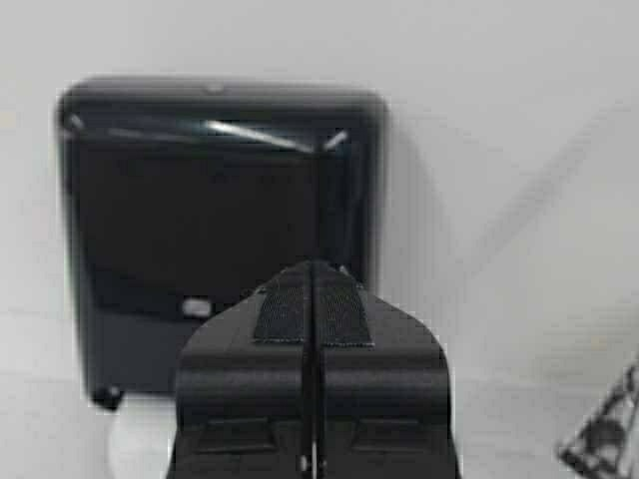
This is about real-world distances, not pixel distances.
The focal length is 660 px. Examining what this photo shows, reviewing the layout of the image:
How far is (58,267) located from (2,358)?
181mm

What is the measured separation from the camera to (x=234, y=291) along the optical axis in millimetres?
590

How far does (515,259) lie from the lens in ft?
2.354

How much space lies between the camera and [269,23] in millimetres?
674

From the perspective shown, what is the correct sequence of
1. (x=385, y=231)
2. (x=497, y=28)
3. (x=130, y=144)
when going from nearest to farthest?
1. (x=130, y=144)
2. (x=497, y=28)
3. (x=385, y=231)

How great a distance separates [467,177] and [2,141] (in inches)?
21.24

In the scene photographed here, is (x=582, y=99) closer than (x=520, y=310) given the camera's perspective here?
Yes

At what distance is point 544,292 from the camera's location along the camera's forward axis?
72.5 centimetres

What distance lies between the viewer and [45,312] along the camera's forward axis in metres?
0.861

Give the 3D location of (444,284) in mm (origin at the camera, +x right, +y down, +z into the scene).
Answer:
(137, 30, 741)

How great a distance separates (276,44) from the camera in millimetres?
680

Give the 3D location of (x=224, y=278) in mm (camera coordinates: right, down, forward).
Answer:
(-87, 18, 587)

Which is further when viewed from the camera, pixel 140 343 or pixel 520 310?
pixel 520 310

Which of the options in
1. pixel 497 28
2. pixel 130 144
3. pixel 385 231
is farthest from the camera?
pixel 385 231

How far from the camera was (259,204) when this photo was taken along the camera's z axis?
55.9 cm

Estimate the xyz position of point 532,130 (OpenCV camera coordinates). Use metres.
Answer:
(0.211, -0.129, 0.666)

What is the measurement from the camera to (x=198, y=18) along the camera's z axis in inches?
26.92

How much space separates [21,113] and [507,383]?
64.2 centimetres

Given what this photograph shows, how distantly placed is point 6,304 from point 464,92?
2.091 feet

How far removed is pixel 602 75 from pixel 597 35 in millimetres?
38

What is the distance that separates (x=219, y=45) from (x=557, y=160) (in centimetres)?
36.7

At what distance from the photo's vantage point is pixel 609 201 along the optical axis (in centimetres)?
67.6

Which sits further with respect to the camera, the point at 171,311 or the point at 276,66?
the point at 276,66
